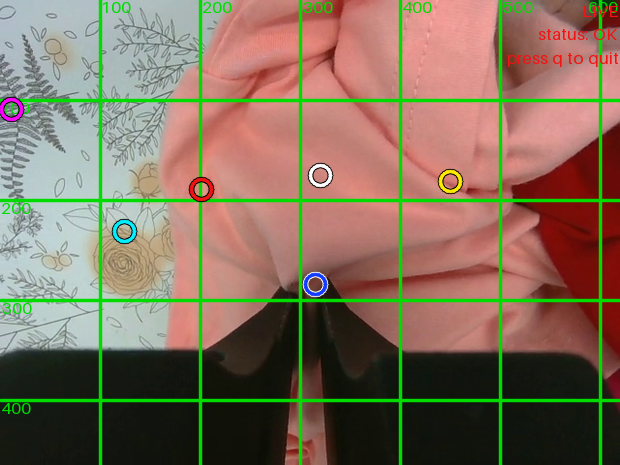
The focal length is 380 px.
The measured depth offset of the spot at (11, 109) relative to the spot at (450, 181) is 95 millimeters.
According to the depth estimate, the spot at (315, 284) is 133 millimeters from the camera.
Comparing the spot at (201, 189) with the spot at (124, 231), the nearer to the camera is the spot at (201, 189).
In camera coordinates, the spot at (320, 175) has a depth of 126 millimeters.
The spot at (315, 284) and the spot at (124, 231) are 151 millimeters apart.
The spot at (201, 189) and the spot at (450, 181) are 87 millimeters apart.
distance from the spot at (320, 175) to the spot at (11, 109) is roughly 197 millimeters
